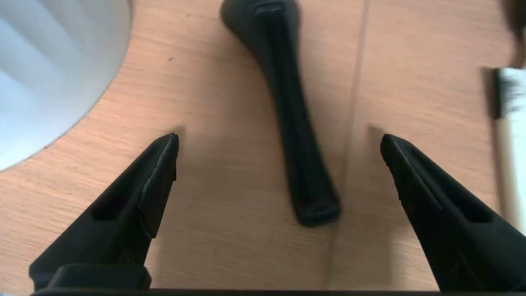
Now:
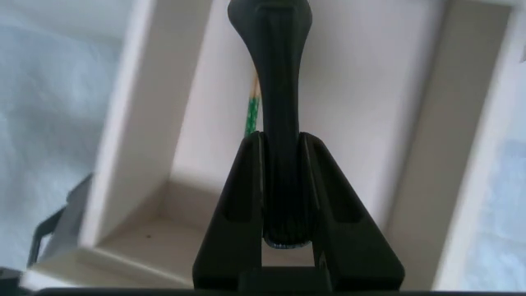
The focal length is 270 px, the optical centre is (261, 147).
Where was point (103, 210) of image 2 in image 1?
out of view
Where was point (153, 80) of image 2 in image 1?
out of view
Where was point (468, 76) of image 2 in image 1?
out of view
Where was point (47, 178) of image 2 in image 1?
out of view
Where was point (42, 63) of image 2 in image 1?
out of view
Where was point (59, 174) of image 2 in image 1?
out of view
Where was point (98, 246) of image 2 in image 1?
out of view
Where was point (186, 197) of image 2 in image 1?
out of view
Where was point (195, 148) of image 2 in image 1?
out of view
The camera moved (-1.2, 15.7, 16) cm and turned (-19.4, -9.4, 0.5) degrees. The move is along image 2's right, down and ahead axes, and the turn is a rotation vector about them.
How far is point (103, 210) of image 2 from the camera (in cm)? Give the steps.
Match in image 1: out of view, so can't triangulate
Depth by eye ≈ 26.8 cm
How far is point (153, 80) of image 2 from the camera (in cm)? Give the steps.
Match in image 1: out of view, so can't triangulate
Depth by eye ≈ 29.8 cm
